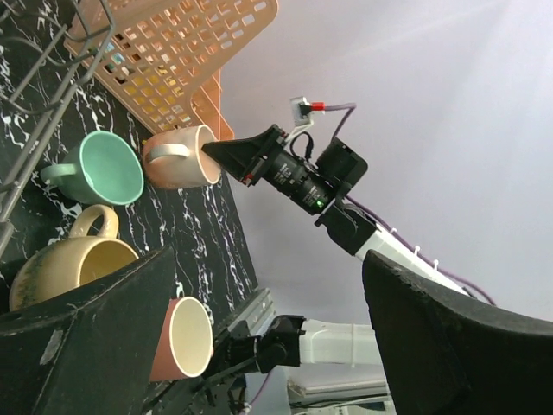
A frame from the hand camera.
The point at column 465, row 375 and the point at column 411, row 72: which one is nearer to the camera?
The point at column 465, row 375, I think.
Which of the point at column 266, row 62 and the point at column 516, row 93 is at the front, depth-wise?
That's the point at column 516, row 93.
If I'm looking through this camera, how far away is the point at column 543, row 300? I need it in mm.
732 mm from the camera.
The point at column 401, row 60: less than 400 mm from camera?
No.
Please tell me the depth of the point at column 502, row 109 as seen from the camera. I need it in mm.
Depth: 701 mm.
